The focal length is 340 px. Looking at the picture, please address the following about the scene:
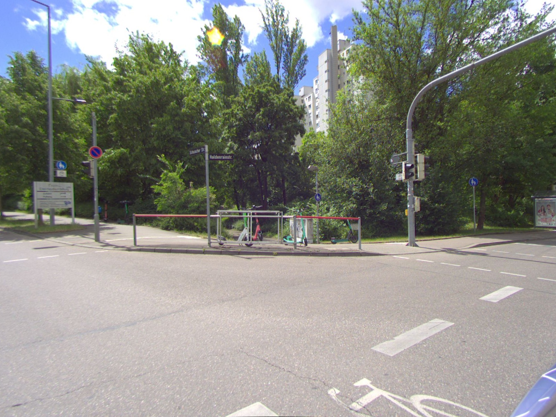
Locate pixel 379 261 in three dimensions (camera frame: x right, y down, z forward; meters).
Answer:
(2.61, 1.30, 8.85)

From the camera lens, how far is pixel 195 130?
2340 centimetres

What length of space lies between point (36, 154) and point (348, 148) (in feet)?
53.7

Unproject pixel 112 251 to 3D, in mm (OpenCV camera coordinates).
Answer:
(-4792, 1193, 9987)

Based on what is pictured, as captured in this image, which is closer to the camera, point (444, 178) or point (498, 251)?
point (498, 251)

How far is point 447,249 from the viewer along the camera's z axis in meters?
11.0

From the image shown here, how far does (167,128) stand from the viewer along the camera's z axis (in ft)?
69.7

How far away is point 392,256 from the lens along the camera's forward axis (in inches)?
386

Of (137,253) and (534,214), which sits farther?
(534,214)

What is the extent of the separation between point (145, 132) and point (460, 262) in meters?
19.8

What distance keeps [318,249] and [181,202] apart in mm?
10210

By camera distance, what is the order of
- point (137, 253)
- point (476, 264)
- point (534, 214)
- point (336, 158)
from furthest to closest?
1. point (534, 214)
2. point (336, 158)
3. point (137, 253)
4. point (476, 264)

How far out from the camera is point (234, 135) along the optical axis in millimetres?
32592

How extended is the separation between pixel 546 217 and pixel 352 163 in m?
16.7

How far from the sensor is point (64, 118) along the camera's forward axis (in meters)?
17.1

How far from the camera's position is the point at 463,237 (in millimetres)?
15282

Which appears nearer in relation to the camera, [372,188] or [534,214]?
[372,188]

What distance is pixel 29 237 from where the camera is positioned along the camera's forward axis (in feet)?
44.0

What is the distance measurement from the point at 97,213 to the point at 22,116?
9.25 meters

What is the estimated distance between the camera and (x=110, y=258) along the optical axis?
8.76m

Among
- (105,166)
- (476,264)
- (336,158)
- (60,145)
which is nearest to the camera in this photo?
(476,264)

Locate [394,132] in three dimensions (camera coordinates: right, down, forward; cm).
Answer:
(674, -422, 1999)

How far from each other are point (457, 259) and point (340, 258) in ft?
10.3
